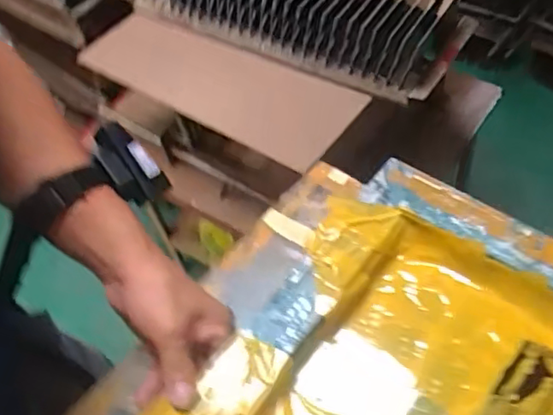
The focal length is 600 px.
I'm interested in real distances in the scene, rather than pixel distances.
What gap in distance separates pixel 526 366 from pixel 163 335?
27.9cm

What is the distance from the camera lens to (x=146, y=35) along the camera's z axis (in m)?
0.986

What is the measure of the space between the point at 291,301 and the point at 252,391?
7.8 cm

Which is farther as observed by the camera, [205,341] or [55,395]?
[55,395]

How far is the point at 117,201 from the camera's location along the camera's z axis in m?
0.484

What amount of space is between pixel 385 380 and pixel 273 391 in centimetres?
8.8

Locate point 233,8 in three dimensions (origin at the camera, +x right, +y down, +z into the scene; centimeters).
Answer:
(-5.8, -28.7, 89.6)

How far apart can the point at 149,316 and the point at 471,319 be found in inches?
9.96

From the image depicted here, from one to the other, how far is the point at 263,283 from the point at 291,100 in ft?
1.157

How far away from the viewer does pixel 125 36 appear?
0.993m

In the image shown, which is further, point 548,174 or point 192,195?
point 548,174

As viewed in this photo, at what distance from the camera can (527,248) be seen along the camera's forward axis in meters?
0.481

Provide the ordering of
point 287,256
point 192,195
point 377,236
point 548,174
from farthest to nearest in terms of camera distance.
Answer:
point 548,174
point 192,195
point 287,256
point 377,236

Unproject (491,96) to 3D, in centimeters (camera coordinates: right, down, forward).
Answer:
(40.8, -20.9, 110.6)

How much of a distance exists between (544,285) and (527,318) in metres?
0.030

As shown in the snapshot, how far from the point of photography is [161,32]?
974 mm

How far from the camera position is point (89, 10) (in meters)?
1.065

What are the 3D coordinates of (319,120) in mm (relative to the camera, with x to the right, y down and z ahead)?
(59, -114, 803)

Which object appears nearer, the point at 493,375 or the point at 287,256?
the point at 493,375

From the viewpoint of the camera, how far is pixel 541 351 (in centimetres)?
44.9

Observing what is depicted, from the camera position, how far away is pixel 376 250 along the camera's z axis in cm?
50.6

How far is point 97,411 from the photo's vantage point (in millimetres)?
509

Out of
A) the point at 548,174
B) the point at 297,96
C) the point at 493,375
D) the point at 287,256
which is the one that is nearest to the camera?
the point at 493,375
